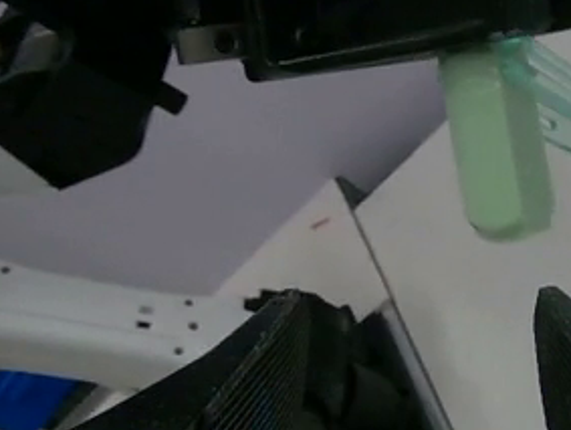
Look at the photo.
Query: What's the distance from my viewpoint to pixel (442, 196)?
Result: Roughly 27.3 inches
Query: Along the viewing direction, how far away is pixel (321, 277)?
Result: Roughly 29.6 inches
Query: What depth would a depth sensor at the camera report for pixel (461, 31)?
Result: Roughly 6.1 inches
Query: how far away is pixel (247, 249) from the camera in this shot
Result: Roughly 33.5 inches
